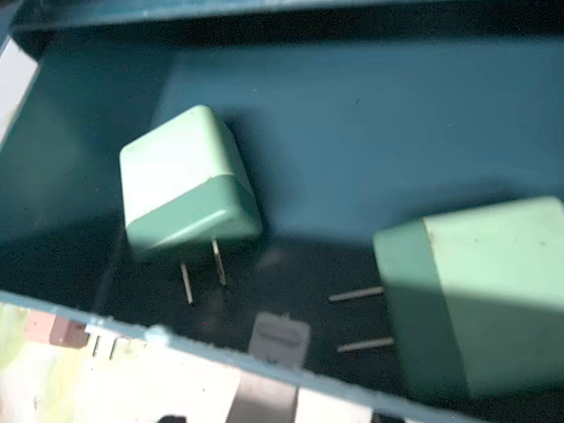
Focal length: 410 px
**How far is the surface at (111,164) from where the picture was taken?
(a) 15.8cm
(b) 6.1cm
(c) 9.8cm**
a

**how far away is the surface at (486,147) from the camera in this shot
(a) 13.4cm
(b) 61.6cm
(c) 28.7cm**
a

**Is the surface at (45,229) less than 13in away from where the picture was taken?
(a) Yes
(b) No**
a

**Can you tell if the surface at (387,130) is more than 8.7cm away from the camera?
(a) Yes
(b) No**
a

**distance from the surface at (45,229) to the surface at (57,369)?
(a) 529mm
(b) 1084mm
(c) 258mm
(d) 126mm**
c

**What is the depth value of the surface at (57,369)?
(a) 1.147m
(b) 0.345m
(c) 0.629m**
b

